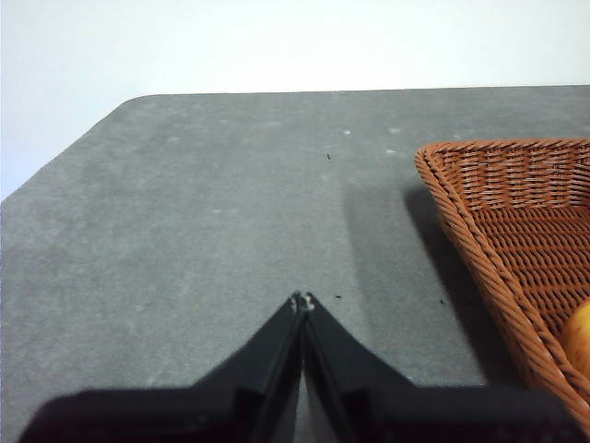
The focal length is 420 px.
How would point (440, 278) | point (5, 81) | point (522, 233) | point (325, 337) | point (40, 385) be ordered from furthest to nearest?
point (5, 81) > point (522, 233) > point (440, 278) > point (40, 385) > point (325, 337)

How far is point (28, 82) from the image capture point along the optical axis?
2.338 ft

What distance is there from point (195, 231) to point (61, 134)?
21.13 inches

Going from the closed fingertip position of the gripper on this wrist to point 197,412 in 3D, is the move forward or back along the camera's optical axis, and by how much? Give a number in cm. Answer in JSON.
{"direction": "back", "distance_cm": 7.0}

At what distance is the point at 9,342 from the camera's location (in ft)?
0.903

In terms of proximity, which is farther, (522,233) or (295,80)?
(295,80)

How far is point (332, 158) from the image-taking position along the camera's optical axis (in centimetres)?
50.5

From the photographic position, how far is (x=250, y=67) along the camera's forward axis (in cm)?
71.3

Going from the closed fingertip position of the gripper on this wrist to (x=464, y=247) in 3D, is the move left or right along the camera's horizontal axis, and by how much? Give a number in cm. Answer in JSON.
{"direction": "right", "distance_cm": 9.6}

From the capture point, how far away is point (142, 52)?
2.281ft

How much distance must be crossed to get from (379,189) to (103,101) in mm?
550

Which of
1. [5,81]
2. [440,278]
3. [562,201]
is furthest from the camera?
[5,81]

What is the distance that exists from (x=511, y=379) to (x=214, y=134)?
1.528 feet

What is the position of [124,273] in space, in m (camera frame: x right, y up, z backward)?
(-0.140, -0.041, -0.333)

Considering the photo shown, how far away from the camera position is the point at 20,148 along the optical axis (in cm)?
77.0

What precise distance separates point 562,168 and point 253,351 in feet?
1.254

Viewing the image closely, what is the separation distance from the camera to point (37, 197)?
1.449ft

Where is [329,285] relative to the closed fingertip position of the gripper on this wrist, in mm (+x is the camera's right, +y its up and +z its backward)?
(20, -18, -191)

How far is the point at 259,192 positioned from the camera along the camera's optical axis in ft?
1.436

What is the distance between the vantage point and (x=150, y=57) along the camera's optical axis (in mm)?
700

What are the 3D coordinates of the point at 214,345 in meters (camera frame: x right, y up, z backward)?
(-0.056, -0.079, -0.270)

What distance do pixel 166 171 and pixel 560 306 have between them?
40.5 centimetres

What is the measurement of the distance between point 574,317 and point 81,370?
0.272 m

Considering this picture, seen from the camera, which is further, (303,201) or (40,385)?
(303,201)

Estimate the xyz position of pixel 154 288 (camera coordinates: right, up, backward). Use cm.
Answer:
(-11.1, -5.0, -31.7)

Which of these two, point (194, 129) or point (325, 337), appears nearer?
point (325, 337)

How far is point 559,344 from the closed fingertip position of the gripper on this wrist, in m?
0.130
